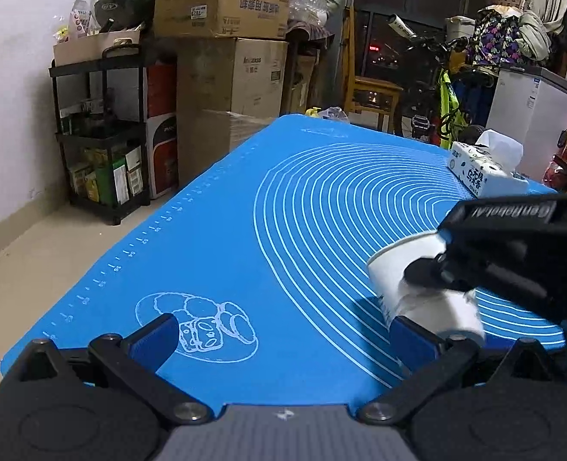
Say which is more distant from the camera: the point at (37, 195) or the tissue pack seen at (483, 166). the point at (37, 195)
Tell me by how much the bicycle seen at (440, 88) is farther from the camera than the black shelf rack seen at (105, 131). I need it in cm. ~40.9 centimeters
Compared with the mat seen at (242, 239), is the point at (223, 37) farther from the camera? yes
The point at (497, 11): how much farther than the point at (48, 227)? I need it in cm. ~40.1 centimeters
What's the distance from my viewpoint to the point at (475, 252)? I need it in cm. ~9.9 centimeters
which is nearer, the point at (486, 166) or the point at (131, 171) the point at (486, 166)
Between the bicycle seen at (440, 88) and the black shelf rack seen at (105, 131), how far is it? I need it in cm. ~139.4 centimeters
